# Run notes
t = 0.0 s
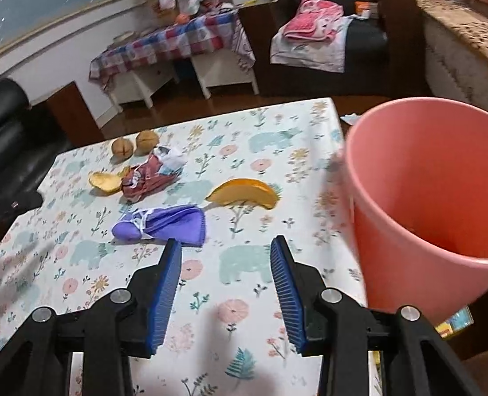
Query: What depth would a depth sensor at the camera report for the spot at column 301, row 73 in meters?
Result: about 1.28 m
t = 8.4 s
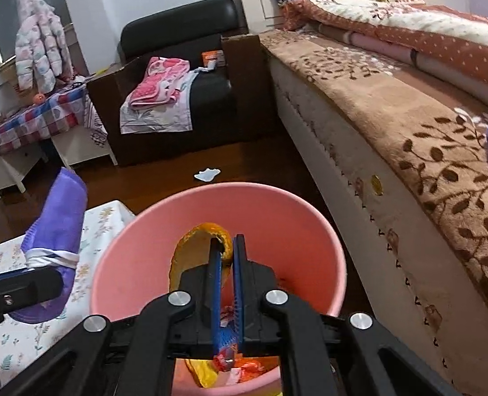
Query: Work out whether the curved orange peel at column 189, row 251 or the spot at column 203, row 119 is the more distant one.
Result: the spot at column 203, row 119
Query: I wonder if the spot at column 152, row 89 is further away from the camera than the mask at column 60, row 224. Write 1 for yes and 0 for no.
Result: 1
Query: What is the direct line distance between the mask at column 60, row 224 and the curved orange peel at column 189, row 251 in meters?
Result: about 0.08 m
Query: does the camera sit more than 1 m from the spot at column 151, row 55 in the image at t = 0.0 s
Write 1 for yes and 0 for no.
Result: 1
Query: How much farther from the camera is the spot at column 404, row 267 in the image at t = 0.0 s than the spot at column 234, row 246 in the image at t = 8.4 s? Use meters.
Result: 0.05 m
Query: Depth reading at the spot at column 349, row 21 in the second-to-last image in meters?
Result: about 1.09 m
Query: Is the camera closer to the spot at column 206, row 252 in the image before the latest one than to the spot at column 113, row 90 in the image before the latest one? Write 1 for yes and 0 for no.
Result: 1
